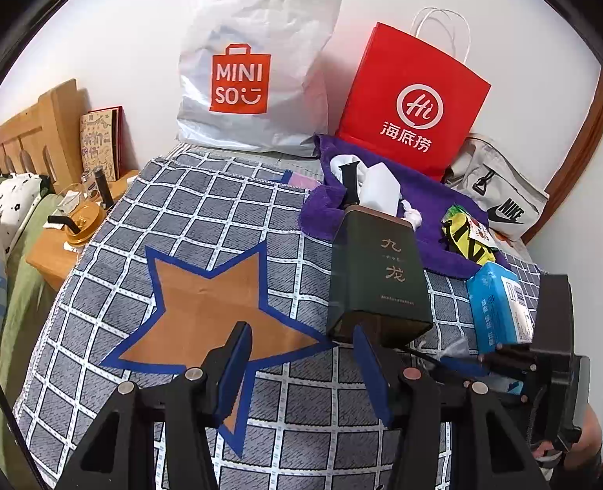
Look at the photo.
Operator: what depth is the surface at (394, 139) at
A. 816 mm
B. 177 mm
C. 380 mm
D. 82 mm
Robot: C
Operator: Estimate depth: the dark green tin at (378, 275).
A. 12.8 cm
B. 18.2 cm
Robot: B
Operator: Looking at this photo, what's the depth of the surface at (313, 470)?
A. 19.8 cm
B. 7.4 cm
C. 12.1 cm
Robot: C
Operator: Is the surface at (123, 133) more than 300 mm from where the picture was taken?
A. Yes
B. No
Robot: A
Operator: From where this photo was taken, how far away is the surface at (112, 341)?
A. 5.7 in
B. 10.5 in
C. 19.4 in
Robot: A
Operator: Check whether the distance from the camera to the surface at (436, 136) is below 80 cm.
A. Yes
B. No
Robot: A
